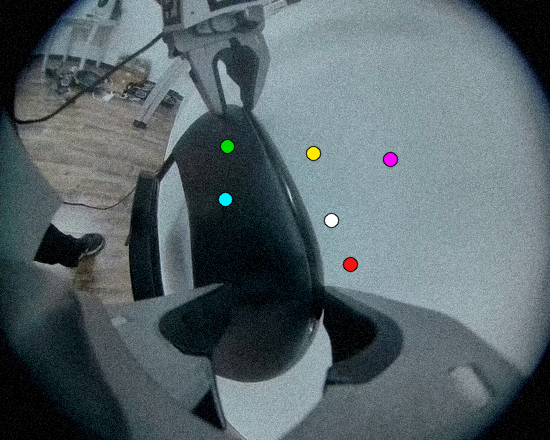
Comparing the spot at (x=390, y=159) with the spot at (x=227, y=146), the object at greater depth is the spot at (x=227, y=146).
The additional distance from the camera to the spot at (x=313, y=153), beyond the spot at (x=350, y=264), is 3.1 centimeters.
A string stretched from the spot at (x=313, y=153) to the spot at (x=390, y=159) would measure 8.4 centimeters.
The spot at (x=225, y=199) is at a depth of 12.6 centimeters.
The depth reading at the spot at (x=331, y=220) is 12.5 centimeters.
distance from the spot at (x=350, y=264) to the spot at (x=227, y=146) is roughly 17.6 centimeters
